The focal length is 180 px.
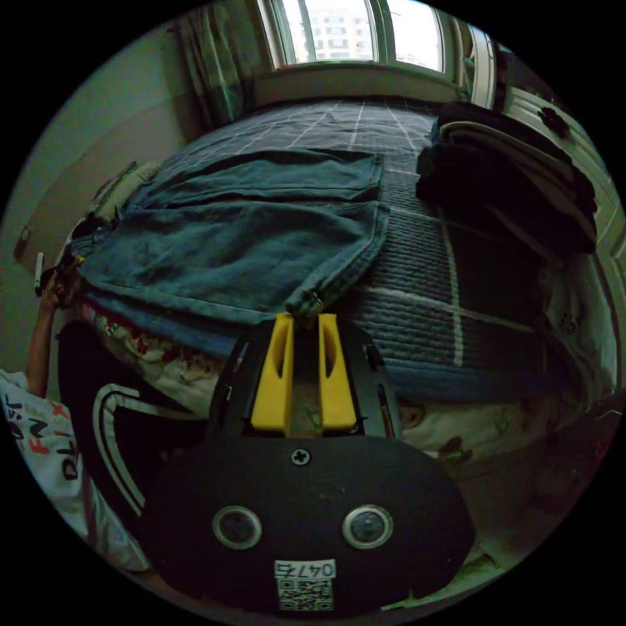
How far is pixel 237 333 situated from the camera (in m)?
0.219

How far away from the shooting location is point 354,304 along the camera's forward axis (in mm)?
215

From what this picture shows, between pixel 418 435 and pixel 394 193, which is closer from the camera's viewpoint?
pixel 418 435

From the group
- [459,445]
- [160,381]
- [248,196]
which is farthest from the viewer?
[248,196]

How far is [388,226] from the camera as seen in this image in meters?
0.256

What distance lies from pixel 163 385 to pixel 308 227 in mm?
336

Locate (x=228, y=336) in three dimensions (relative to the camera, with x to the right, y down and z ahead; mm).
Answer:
(-111, 23, 219)

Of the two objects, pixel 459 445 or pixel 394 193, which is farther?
pixel 394 193

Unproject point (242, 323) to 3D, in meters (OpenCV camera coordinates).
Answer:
(-0.091, 0.007, 0.220)

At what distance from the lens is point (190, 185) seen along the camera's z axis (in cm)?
38.4

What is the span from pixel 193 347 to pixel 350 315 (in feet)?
0.691

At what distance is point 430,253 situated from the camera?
0.233m

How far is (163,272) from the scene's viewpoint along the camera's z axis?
10.69 inches

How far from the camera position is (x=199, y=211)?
32.7 cm

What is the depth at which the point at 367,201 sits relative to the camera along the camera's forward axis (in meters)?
0.279

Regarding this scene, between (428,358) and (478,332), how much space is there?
89 millimetres

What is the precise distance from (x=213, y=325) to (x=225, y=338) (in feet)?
0.095

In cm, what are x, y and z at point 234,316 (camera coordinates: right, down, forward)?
(-10.4, -0.2, 22.4)

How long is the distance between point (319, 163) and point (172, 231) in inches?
15.10

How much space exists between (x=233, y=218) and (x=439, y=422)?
1.449ft

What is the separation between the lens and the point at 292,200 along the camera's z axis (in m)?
0.309

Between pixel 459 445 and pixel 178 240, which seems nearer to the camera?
pixel 459 445

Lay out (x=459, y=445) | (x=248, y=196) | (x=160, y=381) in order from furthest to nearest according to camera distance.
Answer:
(x=248, y=196) > (x=160, y=381) > (x=459, y=445)
